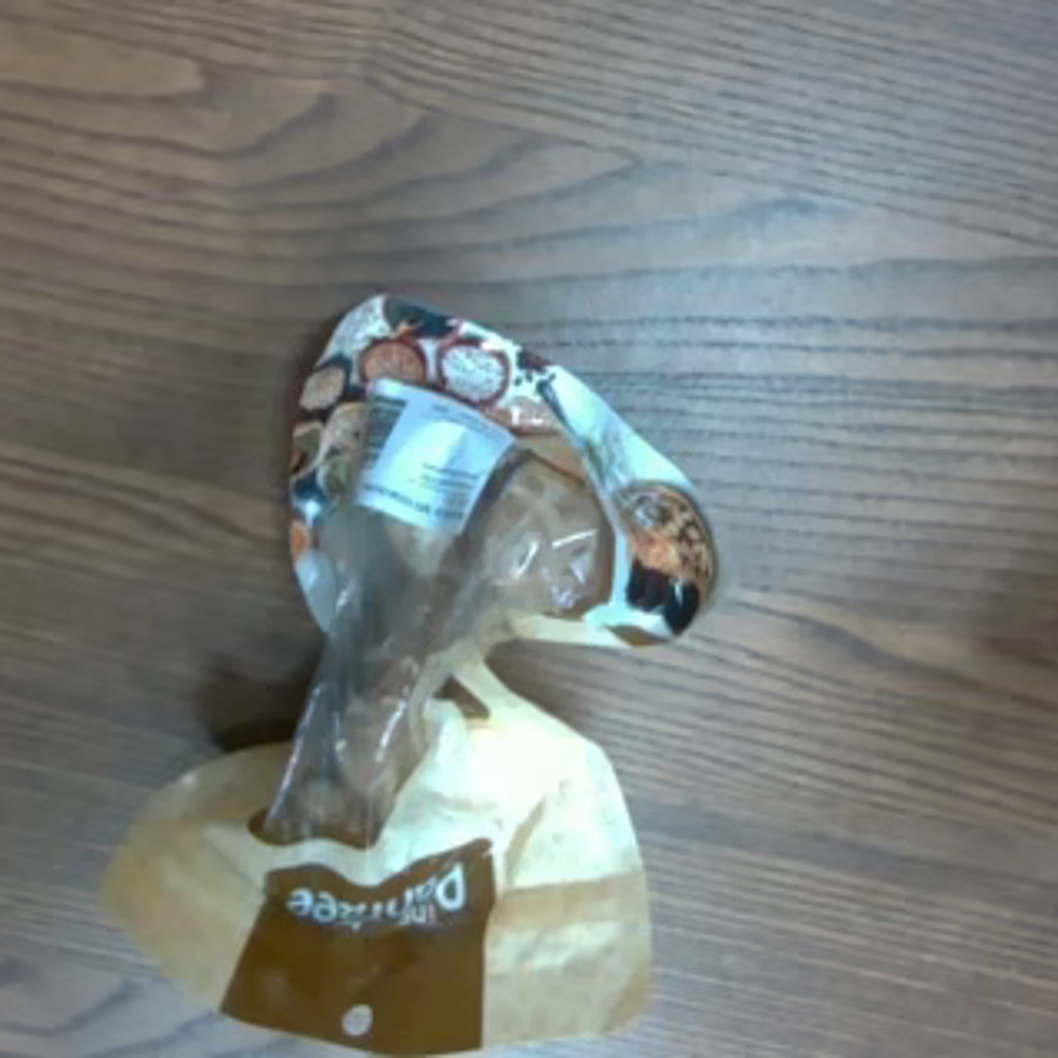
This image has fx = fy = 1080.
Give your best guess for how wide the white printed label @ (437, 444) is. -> about 33 millimeters
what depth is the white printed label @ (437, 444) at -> about 290 millimeters
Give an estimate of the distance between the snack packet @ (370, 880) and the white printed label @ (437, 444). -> about 118 millimeters
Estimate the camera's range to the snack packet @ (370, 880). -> about 288 millimeters
